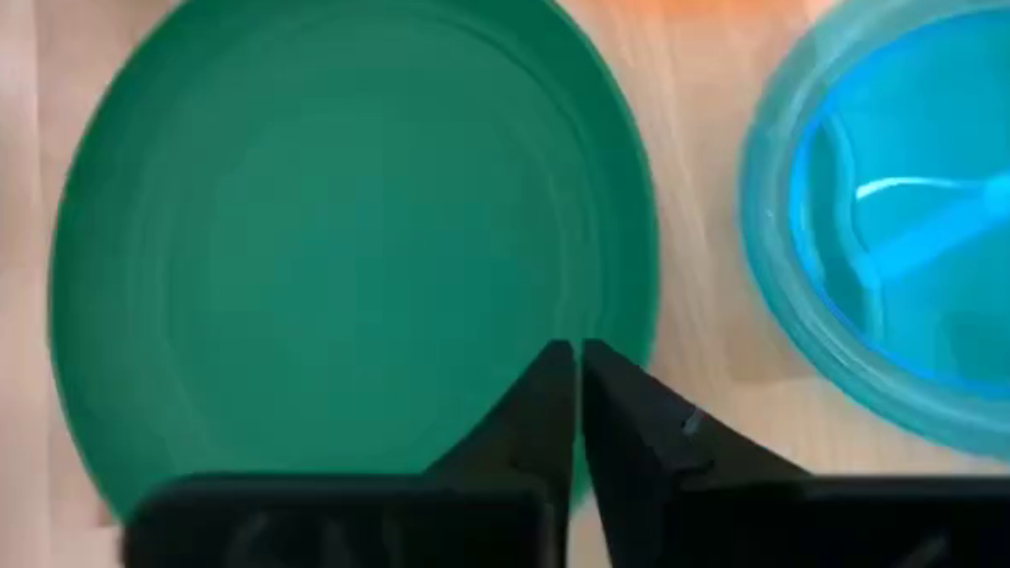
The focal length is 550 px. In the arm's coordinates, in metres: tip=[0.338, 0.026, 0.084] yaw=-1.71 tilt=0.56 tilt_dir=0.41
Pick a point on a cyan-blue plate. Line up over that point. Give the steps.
Cyan-blue plate: pixel (924, 230)
Going straight down, the gripper lands at: (630, 345)
Error right in the picture: about 0.094 m
Error up in the picture: about 0.037 m
Picture right, in the arm's axes = (cos(yaw), sin(yaw)) = (cos(-1.71), sin(-1.71)) = (-0.139, -0.990)
Picture up, in the arm's axes = (-sin(yaw), cos(yaw)) = (0.990, -0.139)
Move = error right * picture right + error up * picture up = 0.094 * (-0.139, -0.990) + 0.037 * (0.990, -0.139) = (0.024, -0.098) m
New position = tip + move = (0.338, 0.026) + (0.024, -0.098) = (0.362, -0.072) m
Distance to move = sqrt(0.024^2 + (-0.098)^2) = 0.101 m
Lined up before moving (within 0.02 m)? 0.101 >= 0.02, so no
